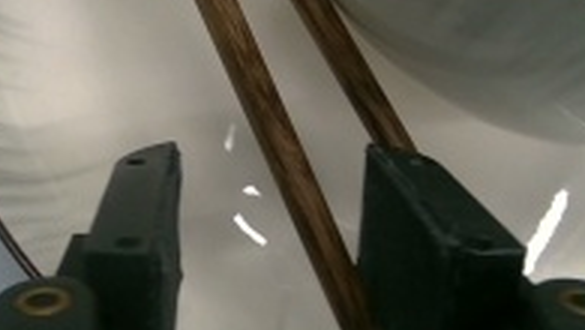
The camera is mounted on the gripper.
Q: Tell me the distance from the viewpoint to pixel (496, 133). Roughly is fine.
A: 6 in
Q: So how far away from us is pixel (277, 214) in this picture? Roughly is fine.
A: 5 in
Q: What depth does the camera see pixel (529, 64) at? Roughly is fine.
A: 4 in
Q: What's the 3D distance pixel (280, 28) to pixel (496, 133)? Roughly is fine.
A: 2 in
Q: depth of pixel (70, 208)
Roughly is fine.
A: 4 in
